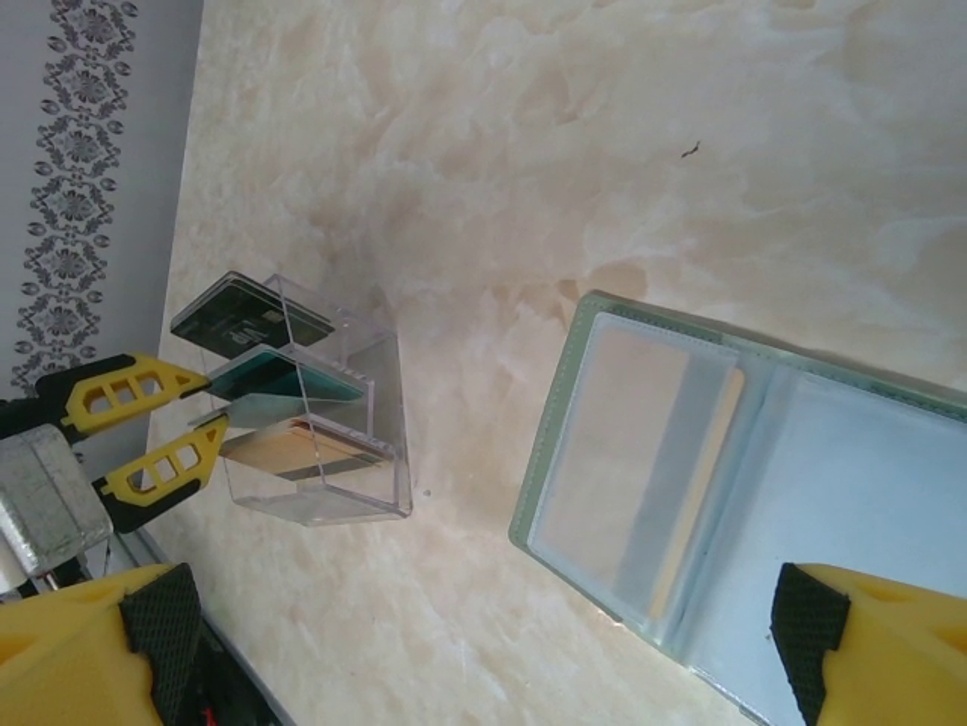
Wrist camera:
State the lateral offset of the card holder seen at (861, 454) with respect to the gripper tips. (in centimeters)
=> Close to 10.0 centimeters to the right.
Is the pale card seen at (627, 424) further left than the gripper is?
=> No
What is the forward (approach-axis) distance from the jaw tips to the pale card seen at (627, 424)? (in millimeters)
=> That'd be 108 millimeters.
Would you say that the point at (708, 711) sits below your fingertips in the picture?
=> Yes.
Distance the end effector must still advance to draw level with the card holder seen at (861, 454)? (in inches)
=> The card holder seen at (861, 454) is 2.4 inches ahead.
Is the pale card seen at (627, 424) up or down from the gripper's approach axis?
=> For pointing at the pale card seen at (627, 424), the required vertical shift in the gripper's own frame is down.
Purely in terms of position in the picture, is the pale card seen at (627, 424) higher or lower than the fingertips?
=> In the picture, the pale card seen at (627, 424) appears higher than the fingertips.
